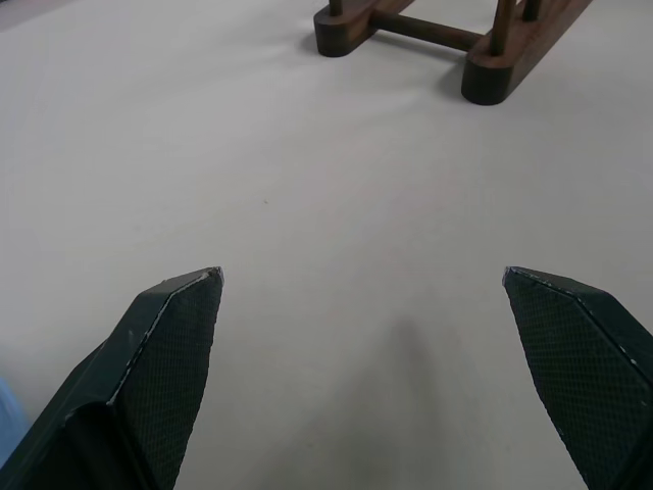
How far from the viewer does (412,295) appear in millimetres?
135

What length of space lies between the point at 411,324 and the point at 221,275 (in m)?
0.063

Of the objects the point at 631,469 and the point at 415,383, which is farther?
the point at 415,383

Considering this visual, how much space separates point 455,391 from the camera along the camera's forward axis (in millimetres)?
115

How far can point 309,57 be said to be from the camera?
236 mm

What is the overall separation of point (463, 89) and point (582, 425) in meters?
0.168

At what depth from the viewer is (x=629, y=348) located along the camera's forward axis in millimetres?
62

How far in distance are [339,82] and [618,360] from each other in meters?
0.193

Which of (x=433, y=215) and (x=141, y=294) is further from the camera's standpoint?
(x=433, y=215)

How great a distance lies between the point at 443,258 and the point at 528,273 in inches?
1.97

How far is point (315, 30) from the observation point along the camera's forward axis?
22.9cm

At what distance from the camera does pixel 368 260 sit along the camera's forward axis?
0.145 meters

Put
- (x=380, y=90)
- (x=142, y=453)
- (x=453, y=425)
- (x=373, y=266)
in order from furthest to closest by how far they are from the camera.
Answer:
1. (x=380, y=90)
2. (x=373, y=266)
3. (x=453, y=425)
4. (x=142, y=453)

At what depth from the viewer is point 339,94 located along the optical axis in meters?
0.211

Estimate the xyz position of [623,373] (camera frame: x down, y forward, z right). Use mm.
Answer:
(19, 61, 45)

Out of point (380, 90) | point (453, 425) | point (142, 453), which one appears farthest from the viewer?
point (380, 90)

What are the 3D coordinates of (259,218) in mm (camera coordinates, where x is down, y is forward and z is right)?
(-11, 162, -27)

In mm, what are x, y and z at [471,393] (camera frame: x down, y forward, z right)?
(42, 113, 41)

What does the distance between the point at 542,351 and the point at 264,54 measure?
0.227m

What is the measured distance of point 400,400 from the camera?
11.6cm

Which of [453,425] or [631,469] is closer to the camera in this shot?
[631,469]

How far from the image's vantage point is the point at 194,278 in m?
0.089
